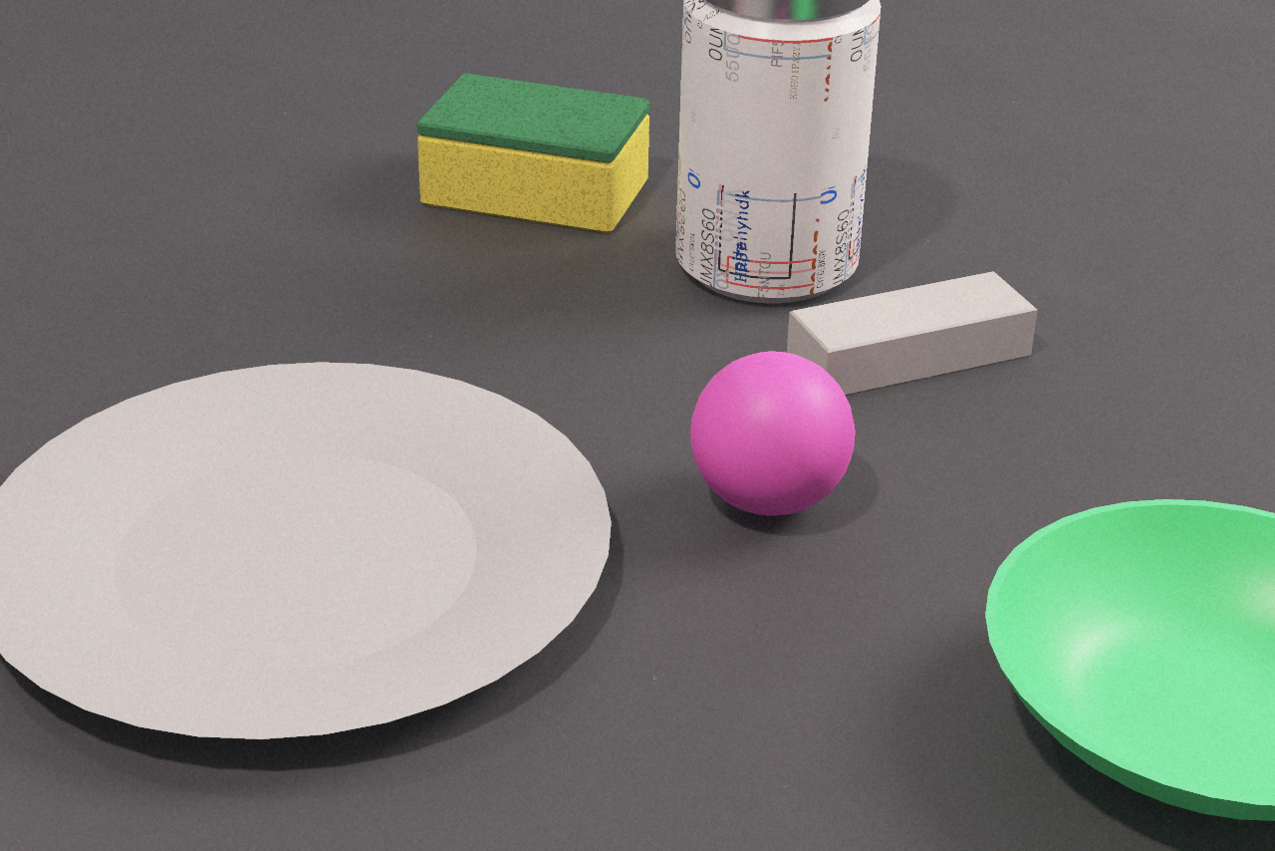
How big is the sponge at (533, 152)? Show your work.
Physical span ≈ 10.3 cm
Opposite edges: (418, 136), (647, 168)
Span in pixels = √((647 - 418)² + (168 - 136)²) = 231 px
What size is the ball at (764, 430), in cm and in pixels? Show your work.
Physical span ≈ 5.5 cm
Opposite edges: (695, 407), (850, 459)
Span in pixels = √((850 - 695)² + (459 - 407)²) = 163 px
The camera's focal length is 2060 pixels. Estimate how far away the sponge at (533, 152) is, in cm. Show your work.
Depth = focal length × physical span / span in pixels = 2060 × 10.3 / 231 = 91.9 cm
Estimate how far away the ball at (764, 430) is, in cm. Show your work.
Depth = focal length × physical span / span in pixels = 2060 × 5.5 / 163 = 69.5 cm
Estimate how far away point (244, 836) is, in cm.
58.3
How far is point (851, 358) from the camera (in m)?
0.778
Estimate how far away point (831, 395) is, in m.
0.695
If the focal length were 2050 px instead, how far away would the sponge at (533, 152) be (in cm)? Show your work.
Depth = focal length × physical span / span in pixels = 2050 × 10.3 / 231 = 91.4 cm
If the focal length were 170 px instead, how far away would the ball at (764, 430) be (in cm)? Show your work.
Depth = focal length × physical span / span in pixels = 170 × 5.5 / 163 = 5.7 cm
